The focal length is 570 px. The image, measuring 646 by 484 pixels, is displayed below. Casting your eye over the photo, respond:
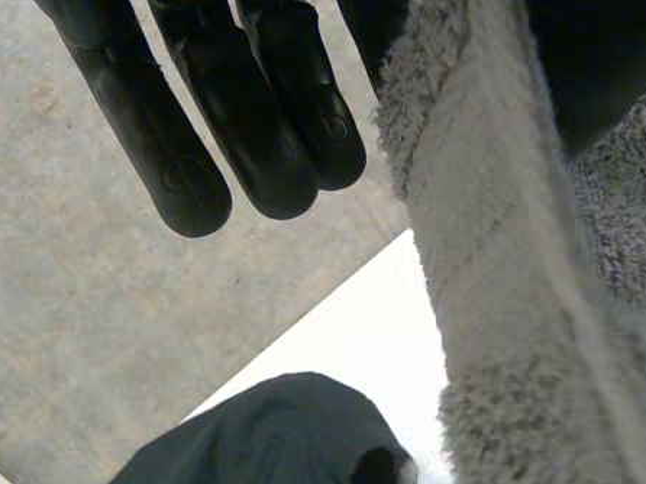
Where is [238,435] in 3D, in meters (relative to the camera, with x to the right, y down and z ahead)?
(-0.070, 0.161, 0.481)

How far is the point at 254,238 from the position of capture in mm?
756

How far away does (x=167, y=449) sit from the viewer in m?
0.543

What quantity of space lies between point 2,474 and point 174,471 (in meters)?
0.346

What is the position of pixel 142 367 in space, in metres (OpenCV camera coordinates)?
(-0.229, 0.159, 0.736)

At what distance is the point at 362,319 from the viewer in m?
0.682

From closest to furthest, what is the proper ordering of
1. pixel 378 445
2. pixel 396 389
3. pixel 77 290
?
pixel 378 445
pixel 396 389
pixel 77 290

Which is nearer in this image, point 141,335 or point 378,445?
point 378,445

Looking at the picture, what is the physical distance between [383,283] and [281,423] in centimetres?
29.5

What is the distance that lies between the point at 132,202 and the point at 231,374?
0.263m

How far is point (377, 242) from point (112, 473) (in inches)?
18.19

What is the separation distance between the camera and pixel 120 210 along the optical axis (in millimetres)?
696

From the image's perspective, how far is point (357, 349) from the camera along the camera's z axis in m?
0.633

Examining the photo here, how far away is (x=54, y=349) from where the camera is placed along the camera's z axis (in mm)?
698

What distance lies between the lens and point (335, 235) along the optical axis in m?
0.793

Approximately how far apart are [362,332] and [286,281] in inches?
6.41

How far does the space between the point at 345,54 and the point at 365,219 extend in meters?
0.228

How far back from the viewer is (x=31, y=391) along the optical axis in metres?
0.698

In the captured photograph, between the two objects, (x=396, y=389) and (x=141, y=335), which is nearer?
(x=396, y=389)

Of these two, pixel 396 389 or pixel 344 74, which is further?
pixel 344 74

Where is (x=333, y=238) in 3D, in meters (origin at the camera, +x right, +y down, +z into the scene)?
(0.016, -0.005, 0.793)

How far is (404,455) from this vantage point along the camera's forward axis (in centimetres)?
39.3

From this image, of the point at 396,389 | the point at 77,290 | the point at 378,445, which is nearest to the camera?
the point at 378,445
